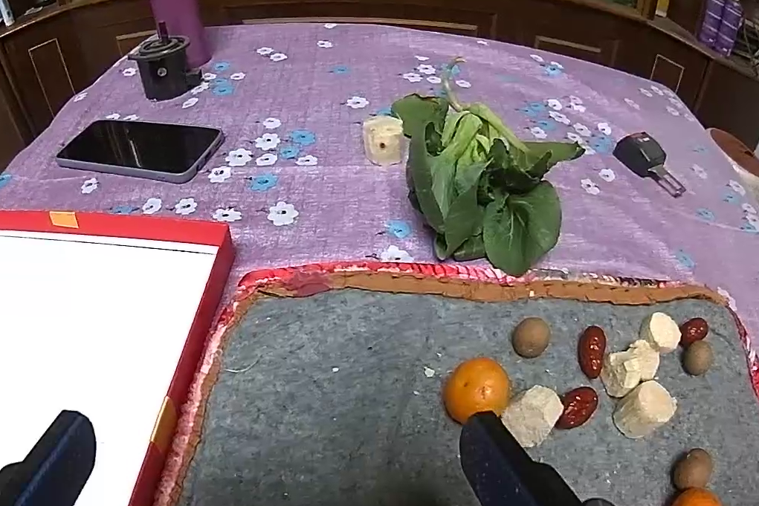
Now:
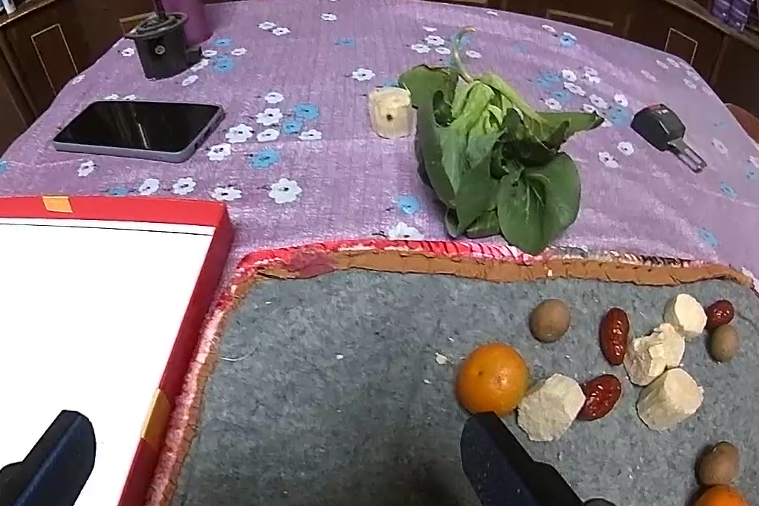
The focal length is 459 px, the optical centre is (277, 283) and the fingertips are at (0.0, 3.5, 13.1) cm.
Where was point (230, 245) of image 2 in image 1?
[231, 264]
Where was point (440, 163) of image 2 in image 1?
[430, 190]
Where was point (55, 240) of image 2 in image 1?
[59, 254]
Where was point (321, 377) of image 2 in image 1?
[318, 388]
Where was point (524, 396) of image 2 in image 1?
[506, 406]
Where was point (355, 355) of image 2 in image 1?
[350, 368]
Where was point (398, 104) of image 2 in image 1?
[390, 133]
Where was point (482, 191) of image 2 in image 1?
[469, 217]
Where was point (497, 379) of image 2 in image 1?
[482, 389]
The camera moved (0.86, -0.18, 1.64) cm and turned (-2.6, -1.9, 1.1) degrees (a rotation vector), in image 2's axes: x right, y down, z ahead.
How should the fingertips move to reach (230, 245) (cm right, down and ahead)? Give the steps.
Match in image 1: (231, 264)
Lens distortion: small
Without the rotation = (231, 264) rotated by (2.6, 1.9, -1.1) degrees = (246, 244)
Parallax in x = 246 - 230 = 16 px
Pixels from centre = 246 - 277 = -31 px
Depth = (focal length * move right - pixels from centre * move ahead) / parallax = (459 * 0.86 - (-31) * 1.64) / 16 = (394.74 - (-50.84)) / 16 = 445.58 / 16 = 27.8 cm
Right of the camera = (x - centre x) * depth / focal length = (230 - 277) * 27.8 / 459 = -2.8 cm
Down from the camera = (y - centre y) * depth / focal length = (245 - 283) * 27.8 / 459 = -2.3 cm
From the fingertips = (right, down, depth) - fingertips = (-2.8, -2.3, 27.8) - (0.0, 3.5, 13.1) = (-2.8, -5.8, 14.7) cm
Between the fingers? no
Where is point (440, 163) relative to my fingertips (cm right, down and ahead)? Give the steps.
Match in image 1: (430, 190)
Lens distortion: small
Without the rotation = (430, 190) rotated by (2.6, 1.9, -1.1) degrees = (447, 164)
Parallax in x = 447 - 440 = 7 px, too small to triangulate
Depth by eye: about 22.3 cm
Right of the camera: about 8.5 cm
Down from the camera: about -6.3 cm
From the fingertips = (right, down, depth) - fingertips = (8.5, -6.3, 22.3) - (0.0, 3.5, 13.1) = (8.5, -9.8, 9.2) cm
Between the fingers? no
